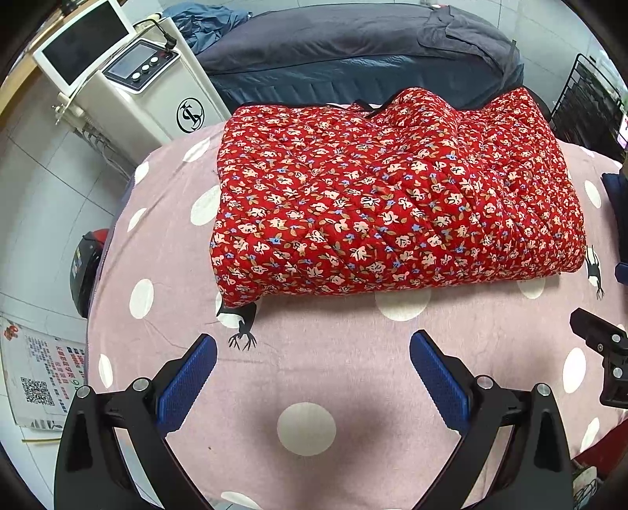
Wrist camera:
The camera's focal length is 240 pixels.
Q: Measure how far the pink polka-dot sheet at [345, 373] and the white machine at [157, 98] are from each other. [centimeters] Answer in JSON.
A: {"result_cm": 93.3}
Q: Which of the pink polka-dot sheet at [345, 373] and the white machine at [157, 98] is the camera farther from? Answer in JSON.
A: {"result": "white machine"}
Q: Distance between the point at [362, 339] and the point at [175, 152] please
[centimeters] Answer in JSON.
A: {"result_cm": 61.0}
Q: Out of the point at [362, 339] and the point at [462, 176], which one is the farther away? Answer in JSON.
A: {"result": "point at [362, 339]"}
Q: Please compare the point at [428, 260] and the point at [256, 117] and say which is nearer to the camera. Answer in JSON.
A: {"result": "point at [428, 260]"}
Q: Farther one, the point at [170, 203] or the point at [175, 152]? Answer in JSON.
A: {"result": "point at [175, 152]"}
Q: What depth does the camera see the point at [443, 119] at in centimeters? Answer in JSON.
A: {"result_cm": 20.8}
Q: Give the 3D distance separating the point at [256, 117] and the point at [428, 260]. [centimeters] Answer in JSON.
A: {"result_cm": 28.7}
